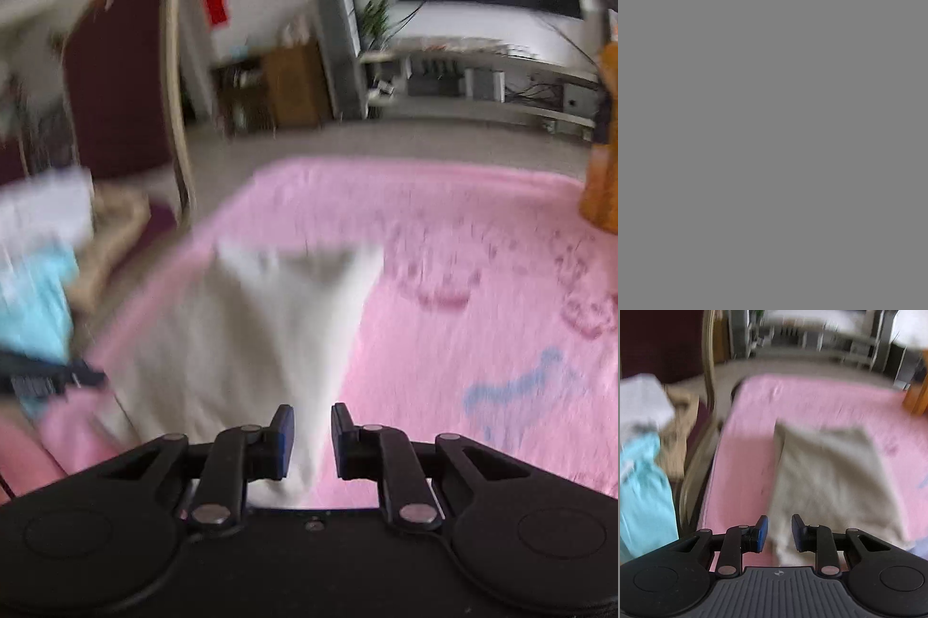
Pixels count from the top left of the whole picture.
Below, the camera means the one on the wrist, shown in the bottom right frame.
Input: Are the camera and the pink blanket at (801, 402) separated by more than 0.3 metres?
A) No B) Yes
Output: B
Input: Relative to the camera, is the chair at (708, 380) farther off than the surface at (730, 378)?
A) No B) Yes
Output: A
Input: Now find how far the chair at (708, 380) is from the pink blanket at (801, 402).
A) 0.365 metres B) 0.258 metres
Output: B
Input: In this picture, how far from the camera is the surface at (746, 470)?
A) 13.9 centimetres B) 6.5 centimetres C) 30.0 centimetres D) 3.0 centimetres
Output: C
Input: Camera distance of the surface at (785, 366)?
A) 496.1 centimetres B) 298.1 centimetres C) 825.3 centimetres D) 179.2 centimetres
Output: D
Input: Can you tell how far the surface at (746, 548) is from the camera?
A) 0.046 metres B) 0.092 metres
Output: B
